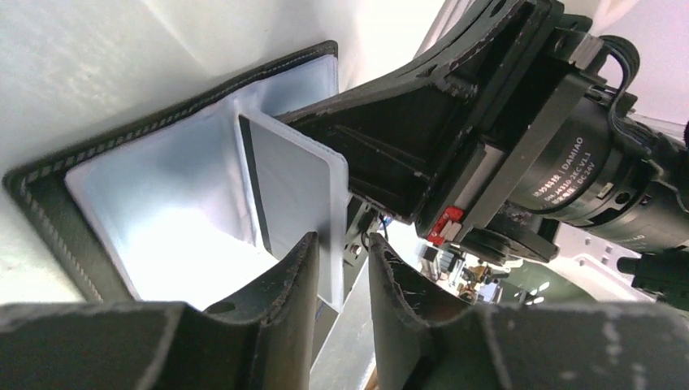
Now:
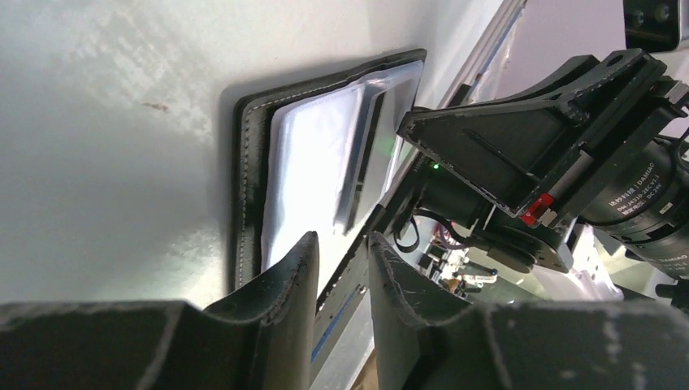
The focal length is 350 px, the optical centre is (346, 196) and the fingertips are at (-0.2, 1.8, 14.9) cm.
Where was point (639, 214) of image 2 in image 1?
[573, 202]
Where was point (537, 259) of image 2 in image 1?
[509, 252]
